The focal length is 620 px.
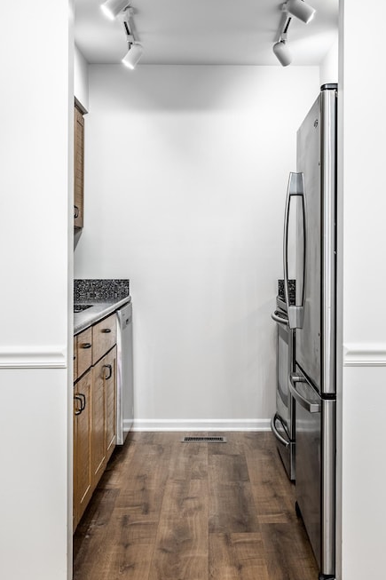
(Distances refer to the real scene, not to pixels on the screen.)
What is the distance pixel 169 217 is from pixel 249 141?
0.79 meters

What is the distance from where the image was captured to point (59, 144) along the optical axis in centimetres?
215

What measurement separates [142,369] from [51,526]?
2218 millimetres

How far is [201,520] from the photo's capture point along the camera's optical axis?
3.01 m

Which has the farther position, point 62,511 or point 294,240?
point 294,240

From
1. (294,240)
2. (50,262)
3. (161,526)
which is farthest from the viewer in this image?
(294,240)

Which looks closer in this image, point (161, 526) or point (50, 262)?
point (50, 262)

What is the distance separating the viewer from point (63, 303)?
220 cm

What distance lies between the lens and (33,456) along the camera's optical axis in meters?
2.23

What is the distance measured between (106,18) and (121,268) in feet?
5.69

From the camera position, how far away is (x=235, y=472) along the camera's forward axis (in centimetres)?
363

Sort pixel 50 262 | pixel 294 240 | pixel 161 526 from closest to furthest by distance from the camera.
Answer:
1. pixel 50 262
2. pixel 161 526
3. pixel 294 240

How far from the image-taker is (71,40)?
2174 mm

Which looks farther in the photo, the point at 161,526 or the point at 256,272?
the point at 256,272

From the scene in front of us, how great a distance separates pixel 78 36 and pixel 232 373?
248 cm

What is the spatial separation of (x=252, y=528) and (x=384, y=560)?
2.66 ft

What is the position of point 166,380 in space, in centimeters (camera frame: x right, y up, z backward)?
(-19, -64, -445)

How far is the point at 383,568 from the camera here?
2.24 m

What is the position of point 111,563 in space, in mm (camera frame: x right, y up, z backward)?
(-331, -1108, -2618)

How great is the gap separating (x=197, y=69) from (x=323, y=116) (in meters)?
2.35

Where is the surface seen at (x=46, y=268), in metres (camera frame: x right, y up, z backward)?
(-0.52, 0.08, -2.19)

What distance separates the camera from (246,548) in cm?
274

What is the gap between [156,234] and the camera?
442 cm
